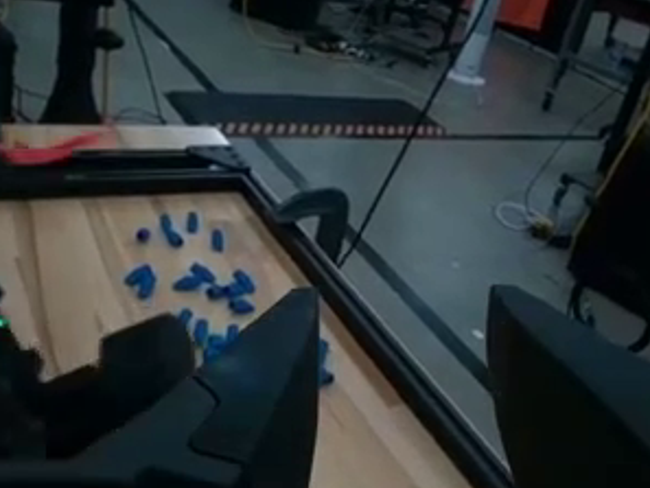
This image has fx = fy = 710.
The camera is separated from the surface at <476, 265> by 2.53m.
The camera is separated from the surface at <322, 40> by 4.61m.
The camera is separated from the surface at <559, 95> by 4.74m.
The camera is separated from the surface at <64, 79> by 2.53m.
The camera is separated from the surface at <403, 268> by 2.41m.
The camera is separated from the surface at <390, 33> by 4.92m.
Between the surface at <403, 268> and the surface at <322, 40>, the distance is 2.63m.
